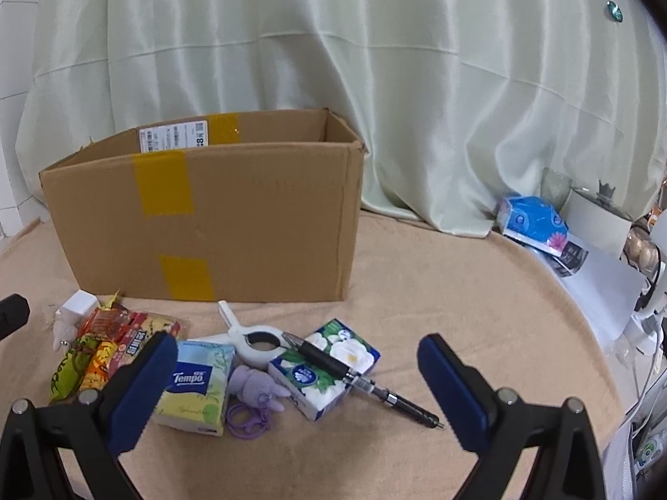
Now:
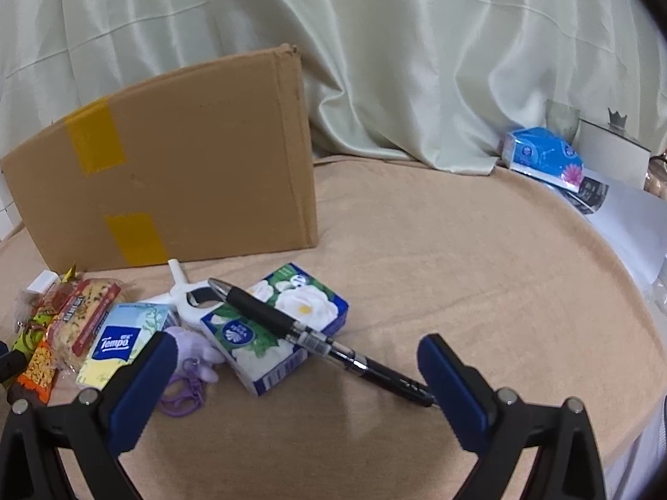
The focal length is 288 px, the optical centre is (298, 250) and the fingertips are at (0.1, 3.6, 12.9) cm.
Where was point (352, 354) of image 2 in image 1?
[386, 391]
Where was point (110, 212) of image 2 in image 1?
[165, 252]
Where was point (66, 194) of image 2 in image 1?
[119, 227]
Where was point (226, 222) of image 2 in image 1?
[276, 276]
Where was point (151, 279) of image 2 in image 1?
[197, 315]
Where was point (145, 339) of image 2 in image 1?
[219, 376]
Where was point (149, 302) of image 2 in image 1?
[211, 341]
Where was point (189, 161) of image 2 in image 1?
[255, 224]
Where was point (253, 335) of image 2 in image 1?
[316, 377]
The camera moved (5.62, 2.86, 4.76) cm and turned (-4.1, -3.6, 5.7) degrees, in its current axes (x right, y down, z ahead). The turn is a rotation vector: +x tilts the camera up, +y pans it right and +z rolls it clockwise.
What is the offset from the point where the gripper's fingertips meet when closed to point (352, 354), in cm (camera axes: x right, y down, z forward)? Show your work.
In image 1: (386, 391)
Lens distortion: too large to triangulate
Estimated depth ≈ 13.4 cm
Right of the camera ≈ 2.7 cm
Down from the camera ≈ 5.1 cm
Offset = (right, down, depth) - fingertips = (2.7, 5.1, 13.4) - (0.1, 3.6, 12.9) = (2.6, 1.5, 0.5) cm
If I closed now, would that point be between the fingertips? maybe
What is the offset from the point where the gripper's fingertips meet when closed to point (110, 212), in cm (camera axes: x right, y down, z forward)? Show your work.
In image 1: (165, 252)
Lens distortion: too large to triangulate
Estimated depth ≈ 21.4 cm
Right of the camera ≈ -16.7 cm
Down from the camera ≈ -3.3 cm
Offset = (right, down, depth) - fingertips = (-16.7, -3.3, 21.4) - (0.1, 3.6, 12.9) = (-16.8, -6.9, 8.5) cm
If I closed now, would that point be between the fingertips? no
